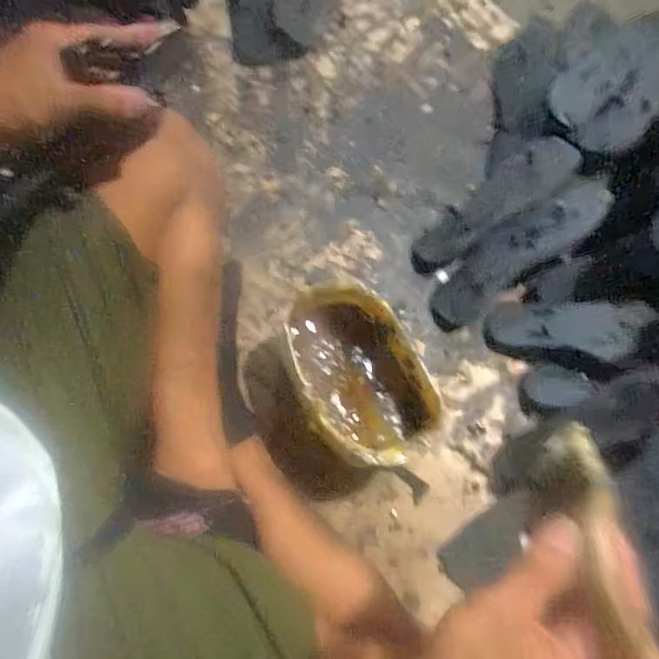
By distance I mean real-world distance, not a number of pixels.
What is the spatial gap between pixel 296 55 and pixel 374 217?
280 millimetres

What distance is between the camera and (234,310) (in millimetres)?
621

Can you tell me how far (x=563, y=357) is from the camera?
614mm

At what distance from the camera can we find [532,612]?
0.26 meters

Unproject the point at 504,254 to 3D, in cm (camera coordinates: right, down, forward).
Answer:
(23.0, -9.9, 65.4)

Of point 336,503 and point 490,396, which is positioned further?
point 490,396

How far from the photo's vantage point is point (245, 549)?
45.5cm

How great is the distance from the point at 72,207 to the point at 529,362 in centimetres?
54.8

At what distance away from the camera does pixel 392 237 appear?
26.82 inches

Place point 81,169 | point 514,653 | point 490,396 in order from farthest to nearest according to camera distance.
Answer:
point 490,396
point 81,169
point 514,653

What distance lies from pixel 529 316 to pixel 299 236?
31.8 cm

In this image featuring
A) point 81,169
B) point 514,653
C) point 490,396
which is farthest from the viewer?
point 490,396

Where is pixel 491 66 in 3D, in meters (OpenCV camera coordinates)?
(0.246, -0.399, 0.755)

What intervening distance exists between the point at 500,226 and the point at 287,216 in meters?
0.28

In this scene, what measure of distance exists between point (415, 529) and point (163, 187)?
47.1 cm

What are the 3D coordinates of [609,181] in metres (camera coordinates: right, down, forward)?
(0.338, -0.178, 0.600)

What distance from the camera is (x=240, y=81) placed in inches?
28.53

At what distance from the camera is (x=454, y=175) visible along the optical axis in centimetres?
70.0

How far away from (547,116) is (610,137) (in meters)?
0.10

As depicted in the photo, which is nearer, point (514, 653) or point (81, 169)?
point (514, 653)

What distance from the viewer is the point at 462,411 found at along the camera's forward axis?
24.94 inches

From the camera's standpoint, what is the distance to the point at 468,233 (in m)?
0.67

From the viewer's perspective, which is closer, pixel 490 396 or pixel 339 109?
pixel 490 396
